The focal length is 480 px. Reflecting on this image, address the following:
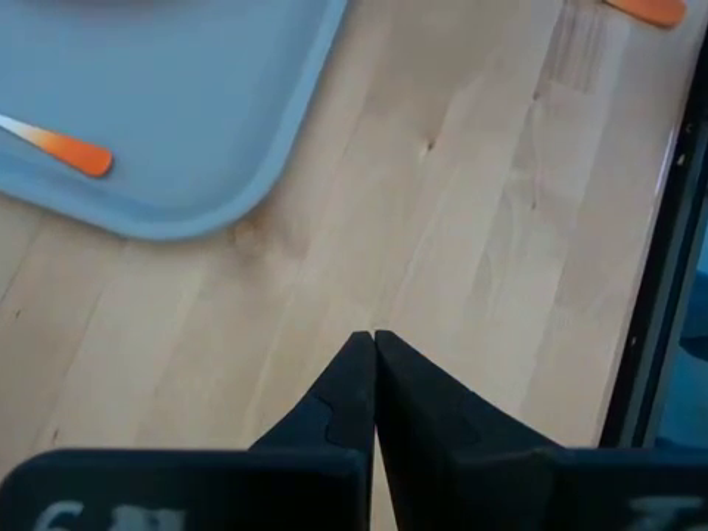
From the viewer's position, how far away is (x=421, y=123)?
28.9 centimetres

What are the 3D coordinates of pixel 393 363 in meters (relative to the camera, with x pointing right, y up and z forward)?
(0.007, -0.018, 0.087)

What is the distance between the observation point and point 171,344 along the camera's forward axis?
24.9 centimetres

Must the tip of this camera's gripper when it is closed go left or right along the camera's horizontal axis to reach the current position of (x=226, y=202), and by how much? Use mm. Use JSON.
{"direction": "left", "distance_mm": 70}

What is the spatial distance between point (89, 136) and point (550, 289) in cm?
27.8

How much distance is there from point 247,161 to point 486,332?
6.54 inches

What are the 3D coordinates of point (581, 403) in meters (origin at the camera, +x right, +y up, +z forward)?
(0.129, -0.079, 0.278)

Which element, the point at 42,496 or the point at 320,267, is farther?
the point at 320,267

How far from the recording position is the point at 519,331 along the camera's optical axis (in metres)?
0.279

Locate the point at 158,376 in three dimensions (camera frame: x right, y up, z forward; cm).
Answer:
(-10.4, -5.9, 24.6)

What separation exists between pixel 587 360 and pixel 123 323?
0.261 meters

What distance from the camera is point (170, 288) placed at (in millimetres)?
253

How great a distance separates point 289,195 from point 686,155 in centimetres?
25.1

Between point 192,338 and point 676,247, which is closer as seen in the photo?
point 192,338

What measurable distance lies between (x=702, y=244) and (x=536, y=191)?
0.406 ft

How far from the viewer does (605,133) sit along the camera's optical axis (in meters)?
0.307

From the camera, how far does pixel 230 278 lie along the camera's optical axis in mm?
259

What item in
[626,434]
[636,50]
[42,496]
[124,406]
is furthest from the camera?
[636,50]

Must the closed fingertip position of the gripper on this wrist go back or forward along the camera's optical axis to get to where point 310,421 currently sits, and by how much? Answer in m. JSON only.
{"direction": "back", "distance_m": 0.046}

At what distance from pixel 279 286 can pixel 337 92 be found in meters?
0.121

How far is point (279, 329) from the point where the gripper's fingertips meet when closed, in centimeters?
15.6

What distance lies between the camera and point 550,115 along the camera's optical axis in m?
0.303

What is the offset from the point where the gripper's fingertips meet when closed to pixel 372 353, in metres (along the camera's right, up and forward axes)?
(0.001, 0.003, -0.017)

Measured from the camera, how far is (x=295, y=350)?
0.259 meters

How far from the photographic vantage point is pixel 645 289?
0.295 meters

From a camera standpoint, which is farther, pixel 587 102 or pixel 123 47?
pixel 587 102

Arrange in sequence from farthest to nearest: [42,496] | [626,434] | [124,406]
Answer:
[626,434] → [124,406] → [42,496]
